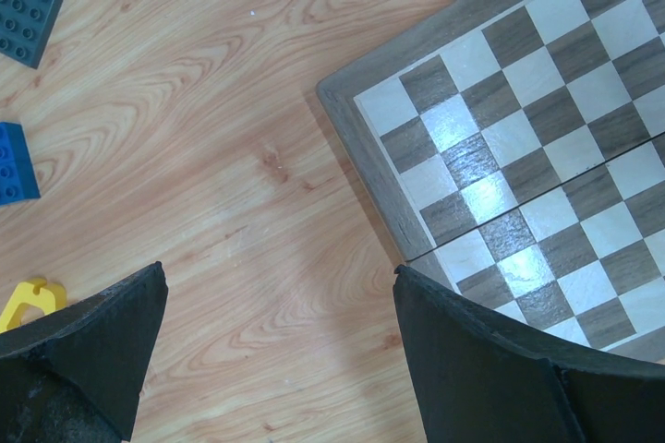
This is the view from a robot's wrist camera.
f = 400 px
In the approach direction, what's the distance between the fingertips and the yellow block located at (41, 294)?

0.082 m

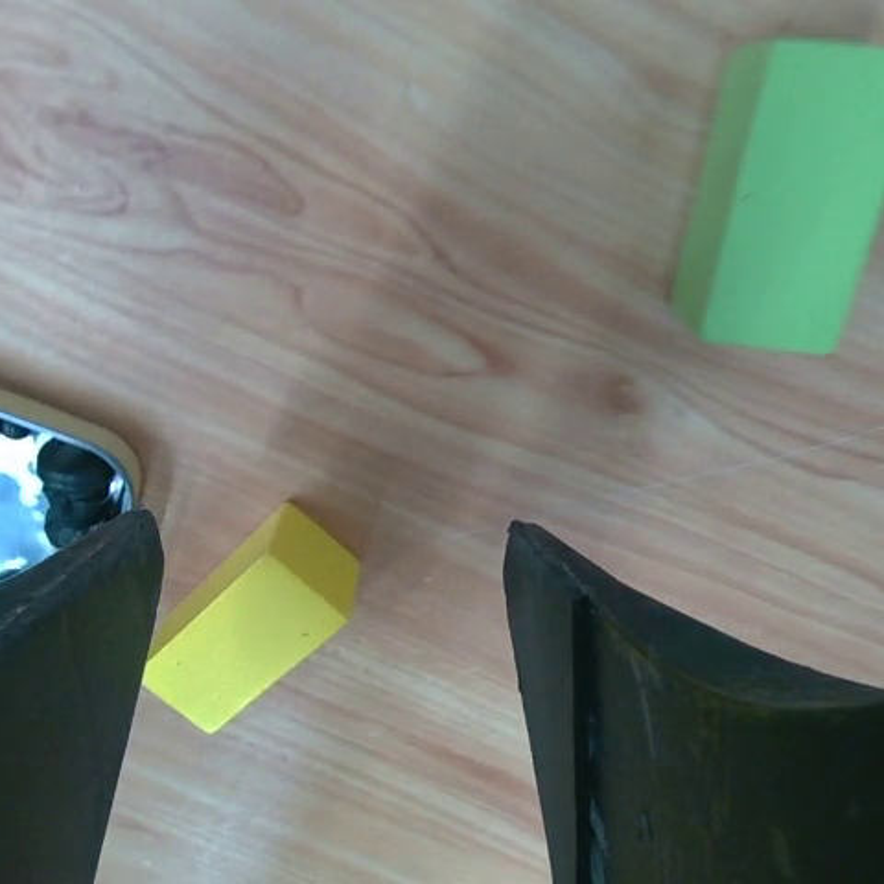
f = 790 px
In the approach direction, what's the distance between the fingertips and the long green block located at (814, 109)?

0.037 m

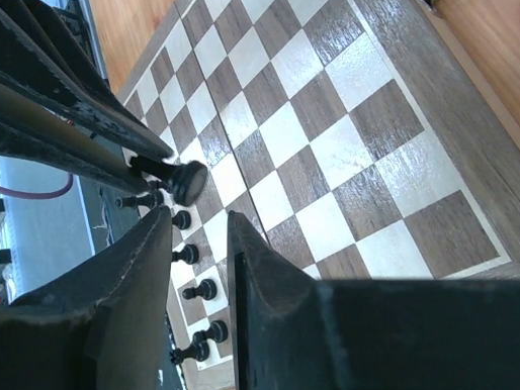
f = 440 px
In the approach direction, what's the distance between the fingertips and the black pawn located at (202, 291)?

0.051 m

